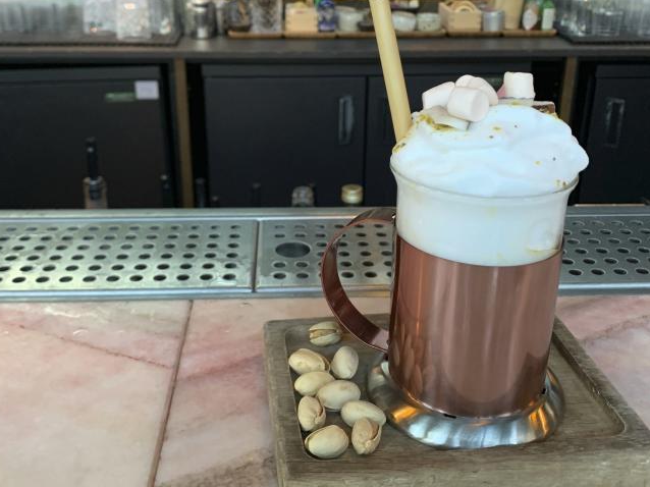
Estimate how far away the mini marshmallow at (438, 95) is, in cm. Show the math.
Opposite edges: (423, 93), (454, 87)
Physical size ≈ 2.5 cm
Apparent size = √((454 − 423)² + (93 − 87)²) = 32 px
Focal length ≈ 780 px
Distance from the camera = focal length × physical size ÷ apparent size = 780 × 2.5 ÷ 32 = 60.9 cm
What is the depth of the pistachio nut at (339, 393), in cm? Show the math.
Opposite edges: (321, 404), (356, 384)
Physical size ≈ 3.3 cm
Apparent size = √((356 − 321)² + (404 − 384)²) = 40 px
Distance from the camera = focal length × physical size ÷ apparent size = 780 × 3.3 ÷ 40 = 64.3 cm
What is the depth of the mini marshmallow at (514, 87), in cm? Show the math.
Opposite edges: (497, 92), (534, 92)
Physical size ≈ 2.9 cm
Apparent size = 534 − 497 = 37 px
Distance from the camera = focal length × physical size ÷ apparent size = 780 × 2.9 ÷ 37 = 61.1 cm
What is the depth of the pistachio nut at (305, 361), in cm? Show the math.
Opposite edges: (289, 366), (327, 360)
Physical size ≈ 3.5 cm
Apparent size = √((327 − 289)² + (366 − 360)²) = 38 px
Distance from the camera = focal length × physical size ÷ apparent size = 780 × 3.5 ÷ 38 = 71.8 cm
